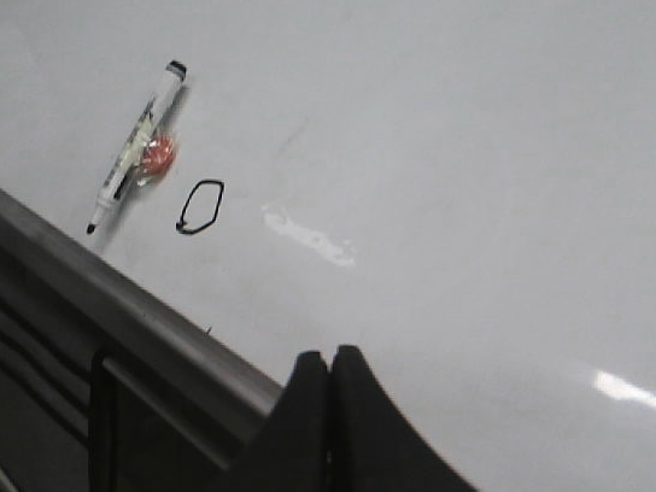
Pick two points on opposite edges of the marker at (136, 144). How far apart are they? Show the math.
Actual span ≈ 14.2 cm
Edge pixels: (90, 233), (180, 62)
Apparent span = √((180 - 90)² + (233 - 62)²) = 193 px
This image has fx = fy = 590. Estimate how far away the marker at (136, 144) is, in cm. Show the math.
Distance = focal length × actual span / apparent span = 590 × 14.2 / 193 = 43.4 cm
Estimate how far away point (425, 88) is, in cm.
35.7
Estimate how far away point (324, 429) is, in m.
0.087
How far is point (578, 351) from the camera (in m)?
0.277
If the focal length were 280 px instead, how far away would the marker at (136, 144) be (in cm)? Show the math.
Distance = focal length × actual span / apparent span = 280 × 14.2 / 193 = 20.6 cm
